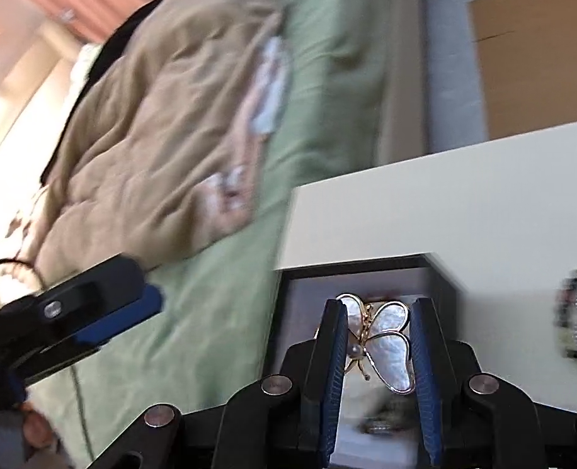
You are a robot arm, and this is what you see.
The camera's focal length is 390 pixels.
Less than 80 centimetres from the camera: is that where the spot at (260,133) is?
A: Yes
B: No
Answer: A
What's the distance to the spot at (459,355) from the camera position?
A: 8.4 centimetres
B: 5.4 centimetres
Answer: A
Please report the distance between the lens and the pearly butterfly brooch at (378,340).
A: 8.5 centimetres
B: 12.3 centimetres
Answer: B
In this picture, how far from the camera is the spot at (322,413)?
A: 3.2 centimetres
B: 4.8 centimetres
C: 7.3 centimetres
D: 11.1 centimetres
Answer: C
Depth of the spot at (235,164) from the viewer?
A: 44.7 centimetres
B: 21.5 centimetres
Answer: A
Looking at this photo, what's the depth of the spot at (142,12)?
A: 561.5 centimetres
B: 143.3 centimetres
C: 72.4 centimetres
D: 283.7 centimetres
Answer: C
